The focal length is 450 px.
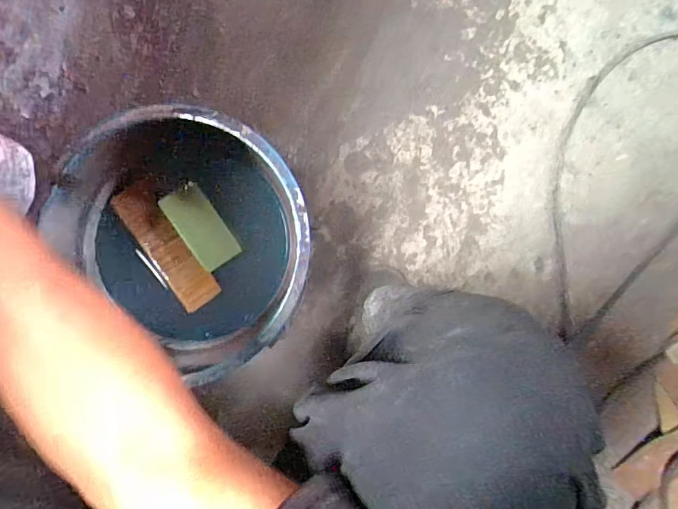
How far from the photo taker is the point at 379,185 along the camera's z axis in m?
0.665

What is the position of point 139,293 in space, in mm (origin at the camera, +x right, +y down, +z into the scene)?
(-236, 46, 533)

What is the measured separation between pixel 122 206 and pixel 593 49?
25.21 inches

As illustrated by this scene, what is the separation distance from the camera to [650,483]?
2.061 feet

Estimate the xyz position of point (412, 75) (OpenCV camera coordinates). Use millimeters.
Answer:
(105, -255, 643)

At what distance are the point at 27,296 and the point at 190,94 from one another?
1.525 feet

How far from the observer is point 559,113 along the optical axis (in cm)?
63.4

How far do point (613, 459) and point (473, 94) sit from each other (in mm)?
558

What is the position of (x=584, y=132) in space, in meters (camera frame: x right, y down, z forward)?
(0.347, -0.172, 0.638)

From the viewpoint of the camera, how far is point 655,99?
603 mm

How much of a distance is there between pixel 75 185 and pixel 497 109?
546 millimetres

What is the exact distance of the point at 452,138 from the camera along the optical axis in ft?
2.156

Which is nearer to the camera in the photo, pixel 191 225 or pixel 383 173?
pixel 191 225

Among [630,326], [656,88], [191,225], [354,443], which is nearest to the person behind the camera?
[354,443]

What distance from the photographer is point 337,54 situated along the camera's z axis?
64.1 centimetres

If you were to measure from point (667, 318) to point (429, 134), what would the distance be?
1.274ft

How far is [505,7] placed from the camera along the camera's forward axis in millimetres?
625

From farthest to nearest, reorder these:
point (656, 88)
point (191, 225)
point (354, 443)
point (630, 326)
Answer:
point (630, 326), point (656, 88), point (191, 225), point (354, 443)

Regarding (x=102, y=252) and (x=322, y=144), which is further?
(x=322, y=144)

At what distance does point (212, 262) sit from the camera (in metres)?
0.524

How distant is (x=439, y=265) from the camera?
0.678 metres

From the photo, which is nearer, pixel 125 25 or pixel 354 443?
pixel 354 443

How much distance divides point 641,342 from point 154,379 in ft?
2.394
